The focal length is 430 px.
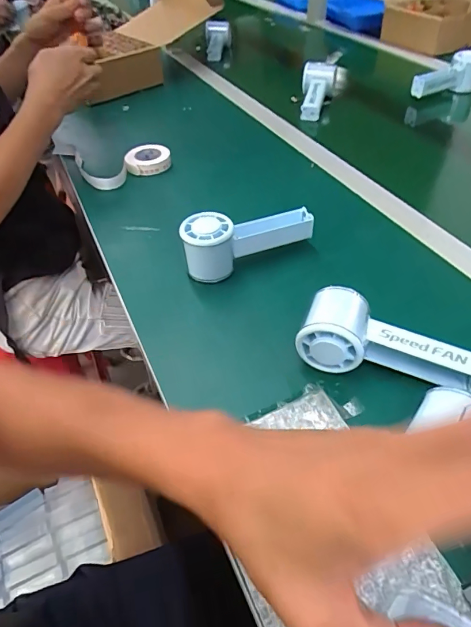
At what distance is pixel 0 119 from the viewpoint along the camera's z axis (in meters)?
0.608

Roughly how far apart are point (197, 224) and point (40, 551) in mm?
792

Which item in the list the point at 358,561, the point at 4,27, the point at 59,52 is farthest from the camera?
the point at 4,27

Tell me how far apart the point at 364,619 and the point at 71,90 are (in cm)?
67.9

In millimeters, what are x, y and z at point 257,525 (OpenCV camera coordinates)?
(9, 88, 178)

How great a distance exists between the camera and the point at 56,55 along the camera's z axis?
1.917ft

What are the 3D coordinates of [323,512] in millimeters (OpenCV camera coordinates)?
(33, 74, 159)

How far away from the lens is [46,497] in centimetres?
94.9

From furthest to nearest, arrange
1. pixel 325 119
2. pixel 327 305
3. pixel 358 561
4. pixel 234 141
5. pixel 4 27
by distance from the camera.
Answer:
pixel 4 27
pixel 325 119
pixel 234 141
pixel 327 305
pixel 358 561

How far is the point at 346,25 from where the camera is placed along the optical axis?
49.99 inches

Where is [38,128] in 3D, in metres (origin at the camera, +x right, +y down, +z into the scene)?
(-0.269, -0.253, 0.588)

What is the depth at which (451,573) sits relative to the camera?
27.6cm

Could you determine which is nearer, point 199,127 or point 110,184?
point 110,184

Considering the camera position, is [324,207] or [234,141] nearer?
[324,207]

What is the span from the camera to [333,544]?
0.515ft

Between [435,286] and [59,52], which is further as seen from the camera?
[59,52]

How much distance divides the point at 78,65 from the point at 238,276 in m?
0.386

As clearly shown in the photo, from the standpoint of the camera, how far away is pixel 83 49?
2.153 feet

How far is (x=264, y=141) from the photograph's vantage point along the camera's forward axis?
718mm

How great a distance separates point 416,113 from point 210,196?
17.35 inches

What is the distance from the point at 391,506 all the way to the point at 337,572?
0.038 metres

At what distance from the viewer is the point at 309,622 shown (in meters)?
0.161

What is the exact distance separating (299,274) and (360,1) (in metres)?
1.089
